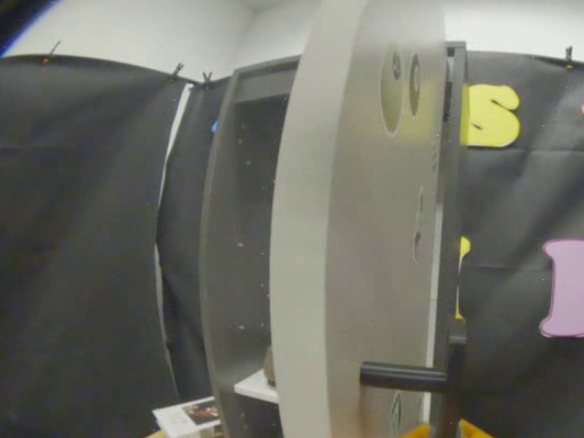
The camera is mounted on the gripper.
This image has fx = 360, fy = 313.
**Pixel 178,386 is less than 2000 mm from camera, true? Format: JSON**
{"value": true}

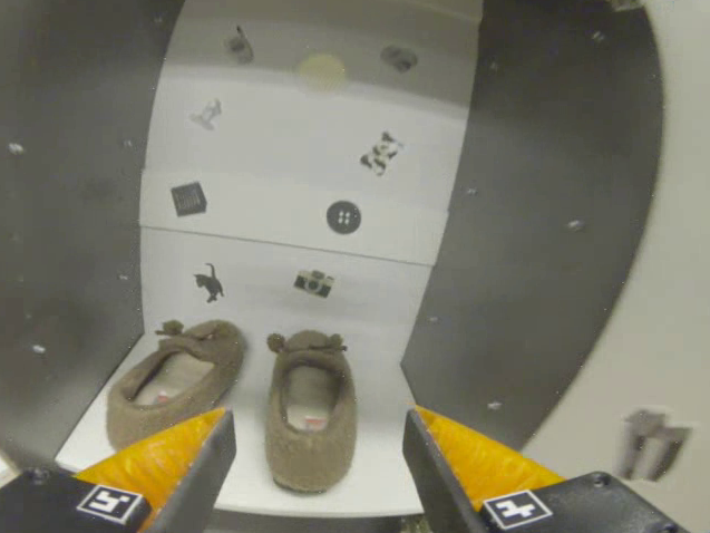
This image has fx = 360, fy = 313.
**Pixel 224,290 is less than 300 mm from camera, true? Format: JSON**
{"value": false}

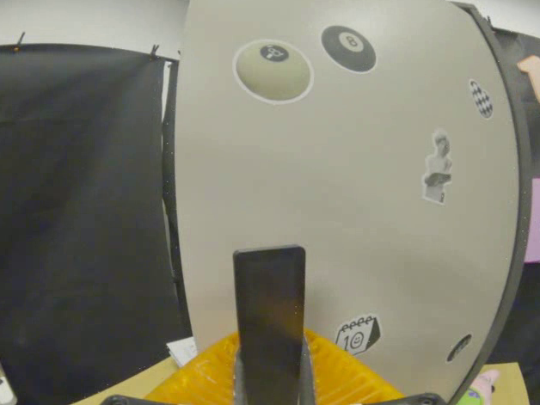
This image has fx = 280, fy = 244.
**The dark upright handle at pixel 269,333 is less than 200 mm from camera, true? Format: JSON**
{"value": true}

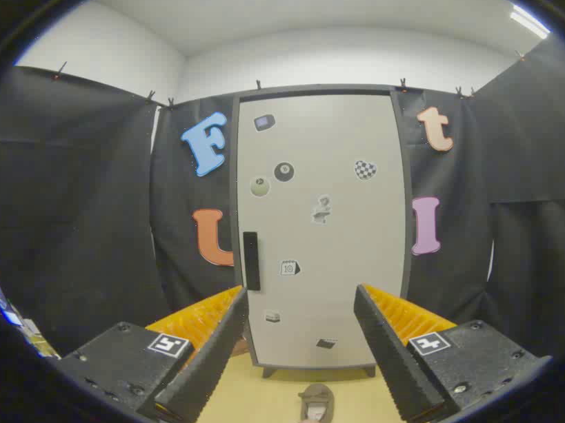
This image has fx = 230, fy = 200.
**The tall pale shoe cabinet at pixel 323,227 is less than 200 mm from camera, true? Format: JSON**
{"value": false}

